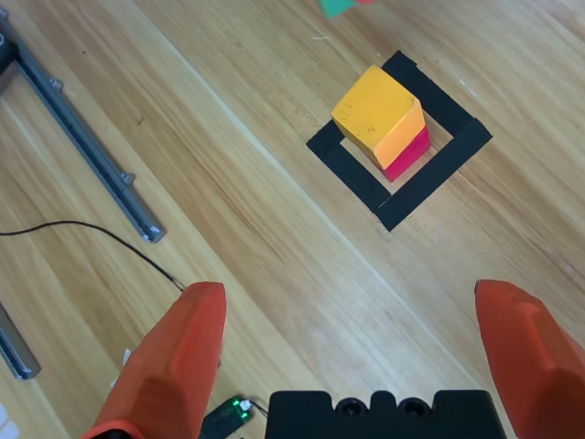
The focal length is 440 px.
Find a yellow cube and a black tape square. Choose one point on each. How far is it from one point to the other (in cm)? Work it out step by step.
Yellow cube: at (377, 110), depth ≈ 26.0 cm
Black tape square: at (467, 136), depth ≈ 32.2 cm
Difference across the image ≈ 7.3 cm
Depth difference = 32.2 - 26.0 = 6.2 cm
Total distance = √(difference across the image² + depth difference²) = √(7.3² + 6.2²) = 9.6 cm
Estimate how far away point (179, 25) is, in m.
0.398
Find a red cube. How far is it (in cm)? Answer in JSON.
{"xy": [410, 153], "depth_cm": 30.7}
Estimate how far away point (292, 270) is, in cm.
35.3
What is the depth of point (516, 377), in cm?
11.5
